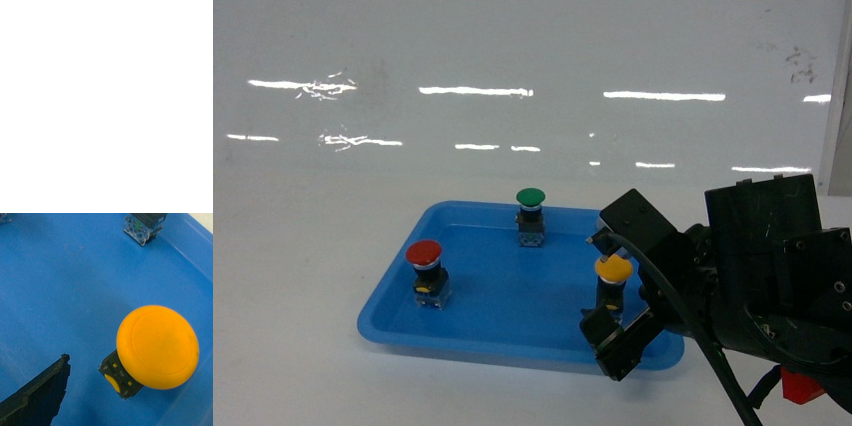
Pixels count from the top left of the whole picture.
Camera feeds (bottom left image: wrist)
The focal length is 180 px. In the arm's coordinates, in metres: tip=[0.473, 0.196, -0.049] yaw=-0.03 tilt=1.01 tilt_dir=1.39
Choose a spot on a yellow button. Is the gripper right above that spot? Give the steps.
Yellow button: pixel (158, 346)
Going straight down, the gripper lands at: (140, 364)
Offset right in the image ≈ -0.001 m
Offset up in the image ≈ 0.001 m
Image right, in the arm's axes = (cos(yaw), sin(yaw)) = (cos(-0.03), sin(-0.03)) = (1.000, -0.030)
Image up, in the arm's axes = (-sin(yaw), cos(yaw)) = (0.030, 1.000)
Move = offset right * image right + offset up * image up = -0.001 * (1.000, -0.030) + 0.001 * (0.030, 1.000) = (-0.001, 0.001) m
Target = tip + move = (0.473, 0.196) + (-0.001, 0.001) = (0.472, 0.197) m
Distance to move = sqrt((-0.001)^2 + 0.001^2) = 0.001 m
Lined up (within 0.02 m)? 0.001 < 0.02, so yes
